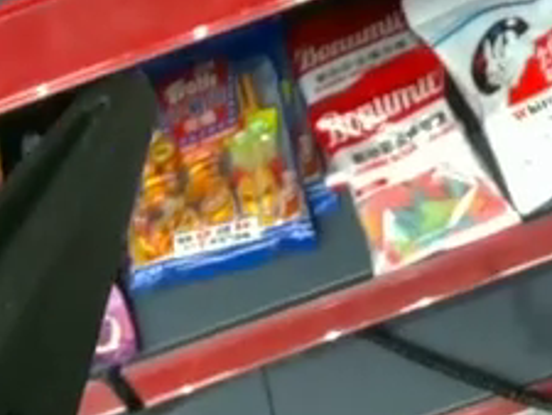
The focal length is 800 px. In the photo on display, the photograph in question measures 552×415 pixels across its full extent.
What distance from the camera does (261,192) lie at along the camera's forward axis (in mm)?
687

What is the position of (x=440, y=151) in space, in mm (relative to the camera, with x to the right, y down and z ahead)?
(135, -45, 647)

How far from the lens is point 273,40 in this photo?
756 millimetres

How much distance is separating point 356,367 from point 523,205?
457mm

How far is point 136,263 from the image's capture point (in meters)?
0.71

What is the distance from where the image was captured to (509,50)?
64.0 cm

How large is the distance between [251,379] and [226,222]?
0.44 meters

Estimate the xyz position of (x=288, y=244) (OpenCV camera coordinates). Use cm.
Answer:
(1.2, 3.1, 67.7)

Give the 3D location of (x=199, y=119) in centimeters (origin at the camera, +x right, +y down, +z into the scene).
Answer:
(-6.4, -7.7, 72.7)

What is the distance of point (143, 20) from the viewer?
12.67 inches

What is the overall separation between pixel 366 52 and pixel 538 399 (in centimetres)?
49.6

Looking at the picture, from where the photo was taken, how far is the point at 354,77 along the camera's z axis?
27.62 inches

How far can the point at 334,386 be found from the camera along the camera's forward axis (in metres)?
1.03

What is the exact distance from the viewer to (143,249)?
709mm

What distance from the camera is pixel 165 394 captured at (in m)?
0.71
